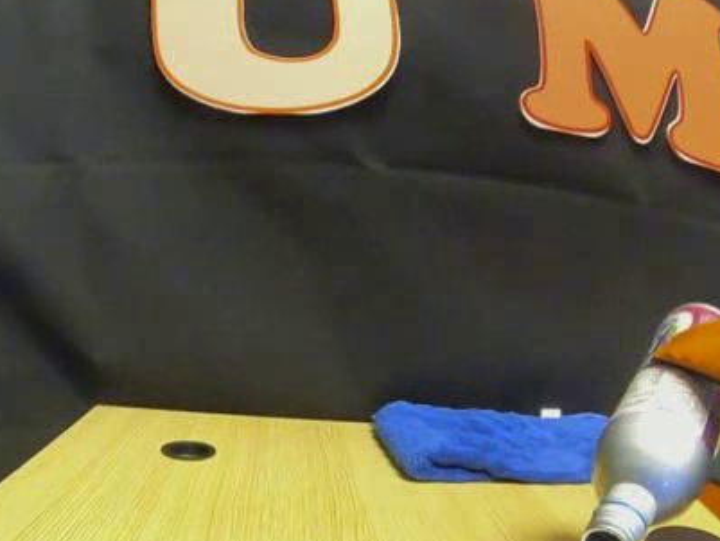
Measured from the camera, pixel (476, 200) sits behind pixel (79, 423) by 9.8 centimeters.
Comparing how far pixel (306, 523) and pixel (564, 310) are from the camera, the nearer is pixel (306, 523).
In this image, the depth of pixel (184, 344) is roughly 64.1 centimeters.
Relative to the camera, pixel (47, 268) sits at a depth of 59.7 centimeters.
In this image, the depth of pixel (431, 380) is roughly 70.0 centimeters.
